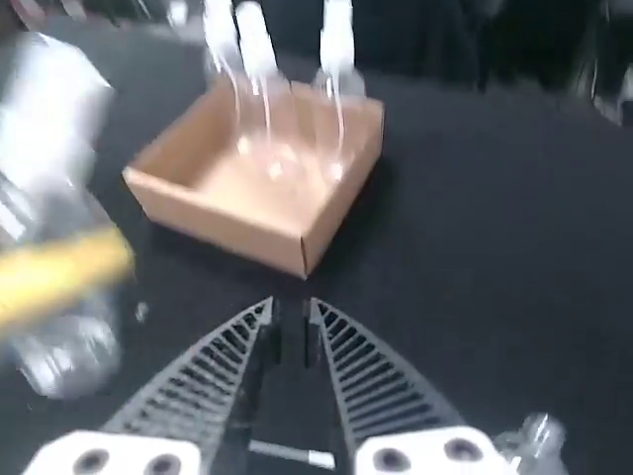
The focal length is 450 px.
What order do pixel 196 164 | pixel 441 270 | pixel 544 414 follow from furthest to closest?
1. pixel 196 164
2. pixel 441 270
3. pixel 544 414

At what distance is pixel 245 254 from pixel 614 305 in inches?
9.72

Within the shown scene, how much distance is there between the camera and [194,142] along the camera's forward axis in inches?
15.22

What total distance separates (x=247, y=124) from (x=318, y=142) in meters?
0.073

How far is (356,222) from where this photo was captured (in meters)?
0.341

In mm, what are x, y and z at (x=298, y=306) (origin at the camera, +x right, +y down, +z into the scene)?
(-8, 51, 305)

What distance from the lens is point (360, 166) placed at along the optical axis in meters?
0.342

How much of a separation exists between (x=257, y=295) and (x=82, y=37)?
0.419 meters

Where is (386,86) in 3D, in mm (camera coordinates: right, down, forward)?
(72, -138, 427)

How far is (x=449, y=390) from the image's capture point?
0.873ft

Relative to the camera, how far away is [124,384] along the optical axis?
11.30 inches

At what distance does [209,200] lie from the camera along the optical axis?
31.1 cm

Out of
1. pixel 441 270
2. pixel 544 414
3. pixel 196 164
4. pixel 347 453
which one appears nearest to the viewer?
pixel 347 453

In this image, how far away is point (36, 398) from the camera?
287 mm

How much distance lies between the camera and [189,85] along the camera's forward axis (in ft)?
1.495

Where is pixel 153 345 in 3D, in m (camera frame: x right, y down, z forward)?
(-0.105, 0.076, 0.300)

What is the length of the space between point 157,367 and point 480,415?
19.9 cm

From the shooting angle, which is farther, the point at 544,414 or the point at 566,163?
the point at 566,163

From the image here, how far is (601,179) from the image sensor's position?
0.341m

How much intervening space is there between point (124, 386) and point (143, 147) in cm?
21.7

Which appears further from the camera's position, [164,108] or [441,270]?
[164,108]

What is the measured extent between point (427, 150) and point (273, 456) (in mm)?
258
